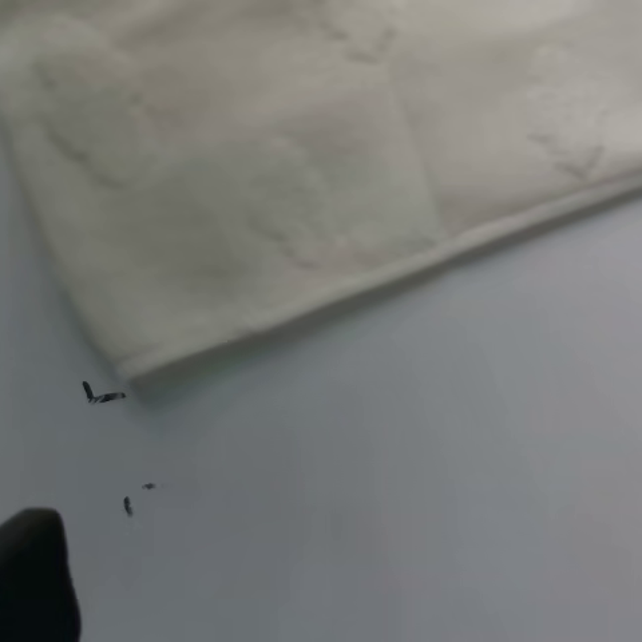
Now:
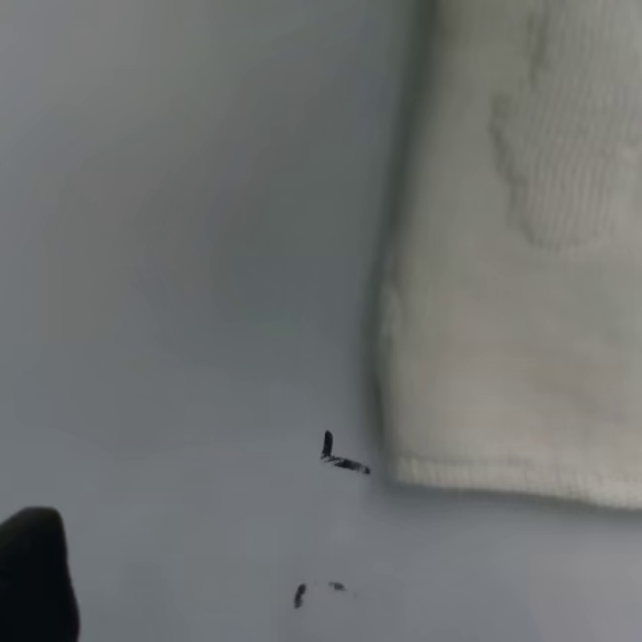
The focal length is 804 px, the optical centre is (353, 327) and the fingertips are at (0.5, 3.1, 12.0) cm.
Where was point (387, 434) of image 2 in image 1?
[105, 357]
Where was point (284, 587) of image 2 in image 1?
[112, 506]
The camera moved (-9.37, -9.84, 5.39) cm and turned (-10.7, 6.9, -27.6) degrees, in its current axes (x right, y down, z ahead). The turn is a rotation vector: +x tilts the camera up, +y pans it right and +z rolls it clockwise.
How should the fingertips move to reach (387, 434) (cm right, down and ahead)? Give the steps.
Same point in image 1: (105, 357)
Lens distortion: small
Corrected for the turn = (105, 357) rotated by (10.7, -6.9, 27.6) degrees = (43, 58)
Shift in y = 58 - 434 = -376 px
Pixels from centre = 58 - 327 = -269 px
Depth = (focal length * move down - pixels from centre * move ahead) / shift = (804 * (-9.84) - (-269) * 5.39) / (-376) = (-7911.36 - (-1449.91)) / (-376) = -6461.45 / (-376) = 17.2 cm
Right of the camera = (x - centre x) * depth / focal length = (387 - 353) * 17.2 / 804 = 0.7 cm
Down from the camera = (y - centre y) * depth / focal length = (434 - 327) * 17.2 / 804 = 2.3 cm
From the fingertips = (right, down, depth) - fingertips = (0.7, 2.3, 17.2) - (0.5, 3.1, 12.0) = (0.2, -0.8, 5.2) cm
Between the fingers? no
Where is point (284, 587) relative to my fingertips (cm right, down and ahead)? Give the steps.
Same point in image 1: (112, 506)
Lens distortion: small
Corrected for the turn = (112, 506) rotated by (10.7, -6.9, 27.6) degrees = (-14, 204)
Shift in y = 204 - 587 = -383 px
Pixels from centre = 204 - 327 = -123 px
Depth = (focal length * move down - pixels from centre * move ahead) / shift = (804 * (-9.84) - (-123) * 5.39) / (-383) = (-7911.36 - (-662.97)) / (-383) = -7248.39 / (-383) = 18.9 cm
Right of the camera = (x - centre x) * depth / focal length = (284 - 353) * 18.9 / 804 = -1.6 cm
Down from the camera = (y - centre y) * depth / focal length = (587 - 327) * 18.9 / 804 = 6.1 cm
From the fingertips = (right, down, depth) - fingertips = (-1.6, 6.1, 18.9) - (0.5, 3.1, 12.0) = (-2.1, 3.0, 6.9) cm
Between the fingers? no
